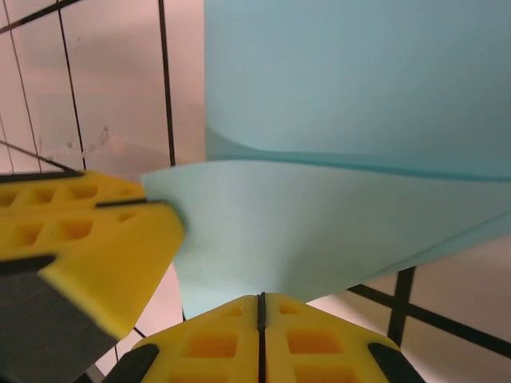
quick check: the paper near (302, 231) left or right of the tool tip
right

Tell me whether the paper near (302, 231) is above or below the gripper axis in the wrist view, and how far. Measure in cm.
up by 2.1 cm

